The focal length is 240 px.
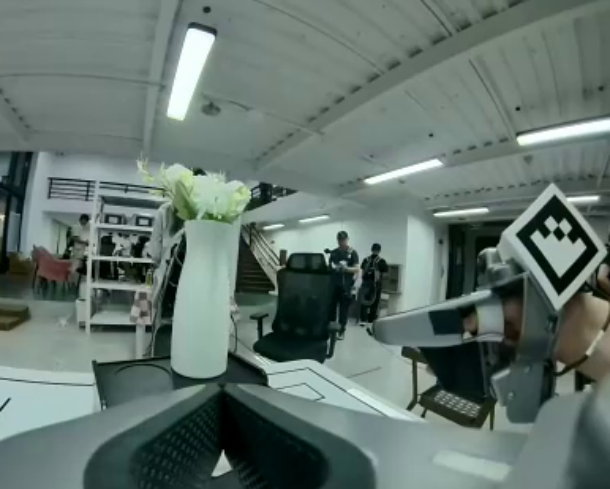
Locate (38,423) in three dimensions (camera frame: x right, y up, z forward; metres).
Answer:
(-0.338, -0.244, 0.132)

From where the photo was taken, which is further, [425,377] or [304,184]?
[304,184]

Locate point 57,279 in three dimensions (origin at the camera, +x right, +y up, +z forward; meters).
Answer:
(-4.256, -0.520, 2.681)

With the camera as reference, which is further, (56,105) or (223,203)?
(56,105)

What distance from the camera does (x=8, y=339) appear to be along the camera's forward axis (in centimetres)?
115.2

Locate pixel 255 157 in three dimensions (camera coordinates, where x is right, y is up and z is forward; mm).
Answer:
(-809, 1541, 4062)

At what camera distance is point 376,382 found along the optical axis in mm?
2330

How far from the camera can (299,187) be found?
4.811 m

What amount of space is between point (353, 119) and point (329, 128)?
35.8cm

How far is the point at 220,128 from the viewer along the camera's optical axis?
3091 millimetres

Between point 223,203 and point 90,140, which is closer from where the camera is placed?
point 223,203

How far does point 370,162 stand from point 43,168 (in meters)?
6.711

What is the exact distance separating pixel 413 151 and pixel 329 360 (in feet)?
10.804

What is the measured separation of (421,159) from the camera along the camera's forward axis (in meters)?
3.996

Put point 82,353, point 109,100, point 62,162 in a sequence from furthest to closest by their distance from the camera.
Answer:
1. point 62,162
2. point 109,100
3. point 82,353

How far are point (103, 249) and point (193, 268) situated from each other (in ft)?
15.345

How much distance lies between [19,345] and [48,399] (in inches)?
109.06

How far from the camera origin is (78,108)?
191.6 cm

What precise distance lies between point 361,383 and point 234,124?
346.7 centimetres

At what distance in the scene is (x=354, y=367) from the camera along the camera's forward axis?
2634 millimetres

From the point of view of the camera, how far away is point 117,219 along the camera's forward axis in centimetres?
258.3

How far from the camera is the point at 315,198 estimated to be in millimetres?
5658

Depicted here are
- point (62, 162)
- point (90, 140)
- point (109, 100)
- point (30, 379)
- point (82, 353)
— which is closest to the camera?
point (30, 379)
